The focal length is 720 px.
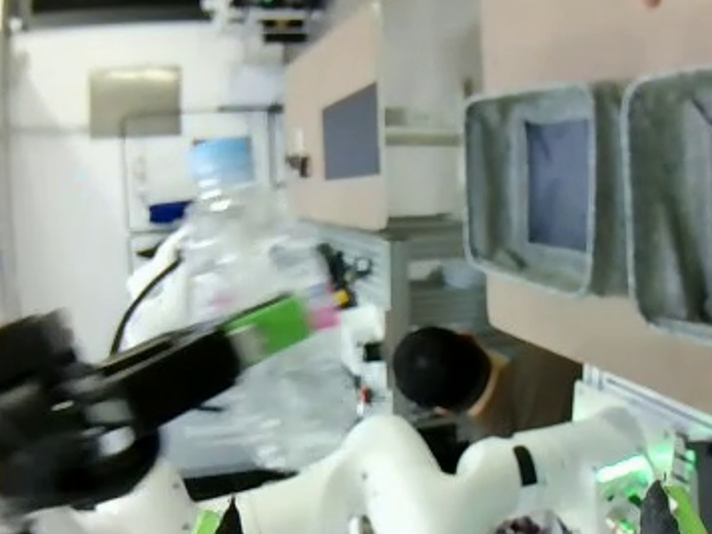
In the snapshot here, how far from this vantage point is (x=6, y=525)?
321 mm

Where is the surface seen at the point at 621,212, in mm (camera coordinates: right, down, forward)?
(262, -57, 694)

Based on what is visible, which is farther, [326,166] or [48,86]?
[48,86]

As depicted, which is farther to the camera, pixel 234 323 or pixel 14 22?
pixel 14 22

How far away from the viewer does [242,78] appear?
6.26m

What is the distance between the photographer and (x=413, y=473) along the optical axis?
2.803ft

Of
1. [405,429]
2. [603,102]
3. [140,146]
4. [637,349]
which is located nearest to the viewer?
[603,102]

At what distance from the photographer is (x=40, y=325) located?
1.087ft

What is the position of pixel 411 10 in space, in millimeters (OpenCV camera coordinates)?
(127, -617, 1685)

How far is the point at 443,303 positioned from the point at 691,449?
152.2cm

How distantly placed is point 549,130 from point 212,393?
682mm

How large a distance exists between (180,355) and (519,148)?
2.369 feet

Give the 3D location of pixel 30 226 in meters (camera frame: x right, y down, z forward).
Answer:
(-2.765, -0.383, 5.825)

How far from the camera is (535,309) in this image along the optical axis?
0.95m

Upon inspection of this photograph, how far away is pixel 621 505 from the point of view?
90.8 centimetres

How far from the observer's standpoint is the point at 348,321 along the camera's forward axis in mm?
2092

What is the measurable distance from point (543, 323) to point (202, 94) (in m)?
5.70

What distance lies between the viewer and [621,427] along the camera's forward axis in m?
0.95

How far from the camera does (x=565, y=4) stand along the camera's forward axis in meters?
0.83

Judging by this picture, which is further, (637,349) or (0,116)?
(0,116)

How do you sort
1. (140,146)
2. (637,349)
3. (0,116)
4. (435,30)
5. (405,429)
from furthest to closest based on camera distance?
(140,146), (0,116), (435,30), (405,429), (637,349)

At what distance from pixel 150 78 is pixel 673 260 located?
6007mm

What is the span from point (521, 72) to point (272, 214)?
26.64 inches
